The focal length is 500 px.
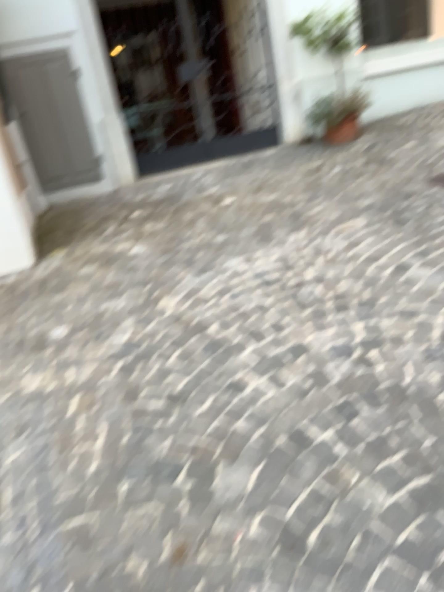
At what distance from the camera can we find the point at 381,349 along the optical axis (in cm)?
213

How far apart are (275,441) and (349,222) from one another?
2.06 m

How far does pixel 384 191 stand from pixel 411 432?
8.45ft

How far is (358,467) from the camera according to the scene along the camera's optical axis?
1.62 meters

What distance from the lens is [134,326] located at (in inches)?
104

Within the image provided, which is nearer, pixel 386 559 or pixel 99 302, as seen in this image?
pixel 386 559

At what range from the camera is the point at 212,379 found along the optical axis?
2.17 metres

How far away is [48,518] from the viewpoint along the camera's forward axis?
1628 mm

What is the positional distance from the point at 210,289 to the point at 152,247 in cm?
89

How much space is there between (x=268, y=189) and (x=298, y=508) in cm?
335

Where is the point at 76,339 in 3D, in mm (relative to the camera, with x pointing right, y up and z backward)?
(-753, -262, -2598)

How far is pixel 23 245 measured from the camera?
3662mm

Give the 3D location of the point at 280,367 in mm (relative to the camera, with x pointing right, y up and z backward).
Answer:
(256, -340, -2168)

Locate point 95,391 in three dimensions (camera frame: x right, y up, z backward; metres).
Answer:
(-0.55, -0.44, -2.19)

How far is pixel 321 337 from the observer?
7.54ft

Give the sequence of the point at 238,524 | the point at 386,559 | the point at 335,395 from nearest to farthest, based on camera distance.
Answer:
1. the point at 386,559
2. the point at 238,524
3. the point at 335,395

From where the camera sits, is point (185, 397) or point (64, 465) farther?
point (185, 397)

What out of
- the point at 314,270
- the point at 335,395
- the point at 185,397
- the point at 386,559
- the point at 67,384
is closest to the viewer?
the point at 386,559

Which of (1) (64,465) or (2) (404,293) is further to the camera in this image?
(2) (404,293)

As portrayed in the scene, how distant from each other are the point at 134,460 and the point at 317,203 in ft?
8.85

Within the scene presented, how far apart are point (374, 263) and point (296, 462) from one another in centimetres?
148

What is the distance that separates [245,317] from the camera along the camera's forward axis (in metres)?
2.56

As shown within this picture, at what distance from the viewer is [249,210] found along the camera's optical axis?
4.04m
